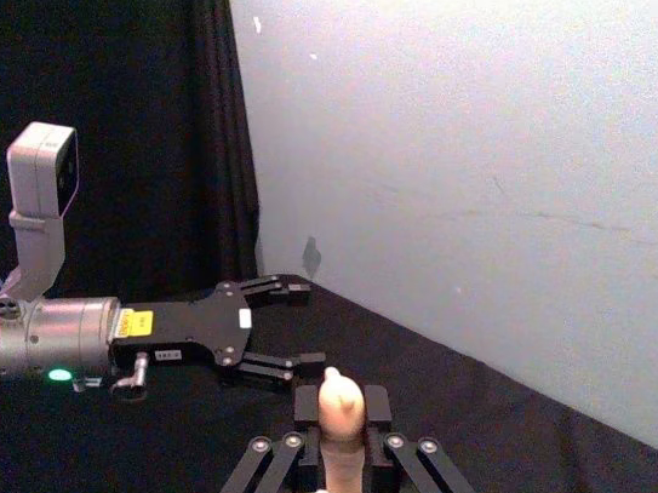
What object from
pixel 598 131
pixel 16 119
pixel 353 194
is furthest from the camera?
pixel 16 119

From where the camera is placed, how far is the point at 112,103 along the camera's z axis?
85.4 cm

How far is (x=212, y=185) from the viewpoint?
0.961 meters

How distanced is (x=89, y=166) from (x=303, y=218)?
400mm

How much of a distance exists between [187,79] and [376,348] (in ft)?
2.142

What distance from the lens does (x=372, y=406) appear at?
0.146 meters

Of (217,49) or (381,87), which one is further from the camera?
(217,49)

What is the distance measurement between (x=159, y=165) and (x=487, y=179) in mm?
655

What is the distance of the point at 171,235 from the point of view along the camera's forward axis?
0.956m

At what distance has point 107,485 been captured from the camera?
0.379 meters

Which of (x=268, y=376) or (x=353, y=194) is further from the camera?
(x=353, y=194)

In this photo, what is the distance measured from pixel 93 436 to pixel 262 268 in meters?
0.626

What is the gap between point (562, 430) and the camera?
42.0 centimetres

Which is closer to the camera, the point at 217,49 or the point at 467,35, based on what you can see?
the point at 467,35

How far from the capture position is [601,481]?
0.360 meters

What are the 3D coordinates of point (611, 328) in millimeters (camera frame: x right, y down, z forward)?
(245, 72, 416)

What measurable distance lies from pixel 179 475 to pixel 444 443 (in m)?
0.225

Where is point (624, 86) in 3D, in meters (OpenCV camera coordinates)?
(0.228, -0.124, 0.372)

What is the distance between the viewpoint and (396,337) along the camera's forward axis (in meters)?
0.617

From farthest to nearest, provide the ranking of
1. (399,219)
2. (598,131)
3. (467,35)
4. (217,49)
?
(217,49)
(399,219)
(467,35)
(598,131)

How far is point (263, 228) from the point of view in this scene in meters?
1.001

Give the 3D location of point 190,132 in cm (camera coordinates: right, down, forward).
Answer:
(-27.5, -22.7, 94.4)

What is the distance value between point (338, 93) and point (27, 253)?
506 millimetres
